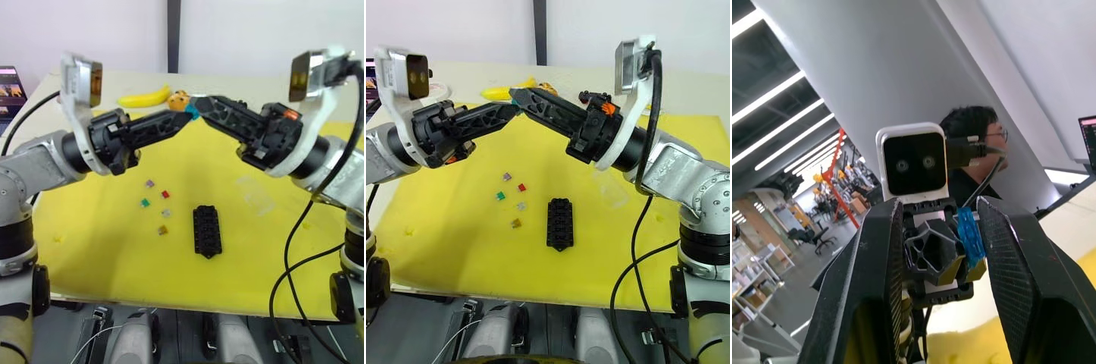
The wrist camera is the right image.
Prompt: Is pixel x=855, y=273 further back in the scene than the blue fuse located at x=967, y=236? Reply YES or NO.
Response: NO

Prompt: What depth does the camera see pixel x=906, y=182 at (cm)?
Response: 20.1 cm or so.

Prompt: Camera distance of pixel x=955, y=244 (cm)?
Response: Depth: 10.3 cm.

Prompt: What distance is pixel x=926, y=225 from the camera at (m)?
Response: Its depth is about 0.123 m.

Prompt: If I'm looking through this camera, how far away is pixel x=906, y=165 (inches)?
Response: That's 7.8 in.

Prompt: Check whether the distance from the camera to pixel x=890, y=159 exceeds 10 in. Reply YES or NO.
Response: NO

